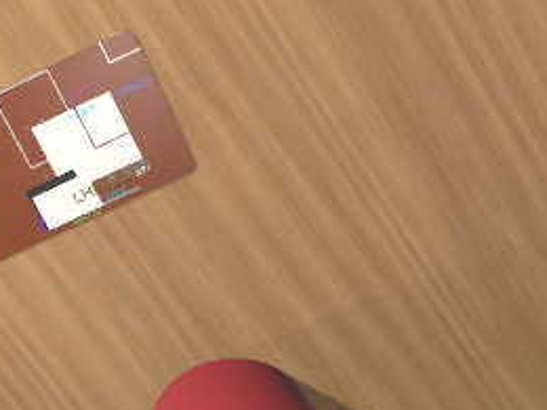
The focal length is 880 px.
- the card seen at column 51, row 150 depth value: 11.3 inches
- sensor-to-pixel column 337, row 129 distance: 12.0 inches
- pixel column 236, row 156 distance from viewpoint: 11.9 inches
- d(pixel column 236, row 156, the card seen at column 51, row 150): 2.5 inches
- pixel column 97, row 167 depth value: 11.6 inches
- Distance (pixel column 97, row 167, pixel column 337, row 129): 3.2 inches
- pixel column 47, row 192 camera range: 11.5 inches
